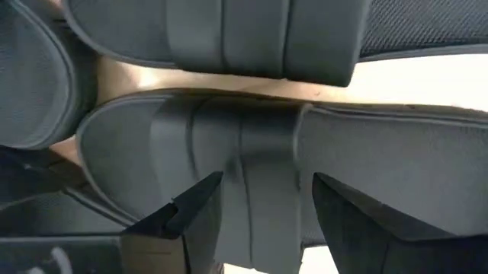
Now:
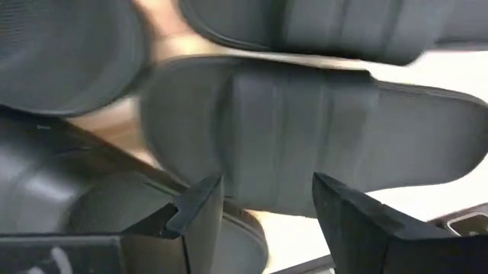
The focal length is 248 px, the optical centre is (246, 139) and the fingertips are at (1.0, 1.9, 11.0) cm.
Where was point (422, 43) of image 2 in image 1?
[350, 58]
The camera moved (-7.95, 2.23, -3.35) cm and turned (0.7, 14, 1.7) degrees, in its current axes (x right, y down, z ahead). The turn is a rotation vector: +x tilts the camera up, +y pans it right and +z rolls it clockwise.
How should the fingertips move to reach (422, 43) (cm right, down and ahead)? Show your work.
Same point in image 1: (350, 58)
Lens distortion: small
Corrected for the turn = (350, 58) rotated by (-0.7, -14, -1.7) degrees = (282, 65)
Parallax in x = 282 - 422 = -140 px
Pixels from centre = 282 - 246 = 36 px
Depth = (focal length × move right - pixels from centre × move ahead) / parallax = (248 × (-7.95) - 36 × (-3.35)) / (-140) = (-1971.6 - (-120.6)) / (-140) = -1851 / (-140) = 13.2 cm
Right of the camera ≈ 9.6 cm
Down from the camera ≈ -5.2 cm
Offset = (right, down, depth) - fingertips = (9.6, -5.2, 13.2) - (1.0, 1.9, 11.0) = (8.6, -7.1, 2.2) cm
Between the fingers? no
